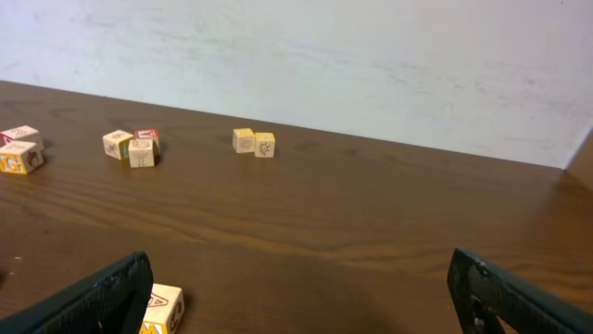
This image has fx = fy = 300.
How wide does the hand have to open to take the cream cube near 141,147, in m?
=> Approx. 0.030 meters
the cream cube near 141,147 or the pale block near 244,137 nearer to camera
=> The cream cube
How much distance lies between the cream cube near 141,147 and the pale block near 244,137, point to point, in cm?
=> Approx. 14.6 centimeters
